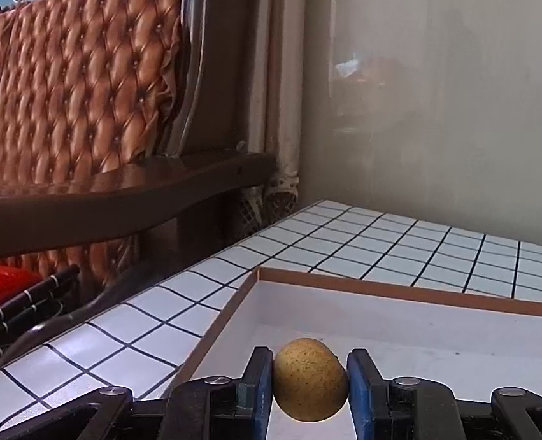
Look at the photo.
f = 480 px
Can you estimate how far the shallow white box at (464, 353) is from point (159, 256)?
=> 395 mm.
Please report the distance between the lens and the small tan-brown round fruit at (309, 379).
=> 129 mm.
Is the distance from the camera to the quilted brown cushion at (44, 86) greater than the distance to the shallow white box at (464, 353)?
=> Yes.
Work out how far point (351, 254) is from the camera's viewpoint.
=> 497 mm.
How far from the camera would you say point (80, 432) is?
=> 83 mm.
depth from camera for point (92, 268)
=> 621 mm.
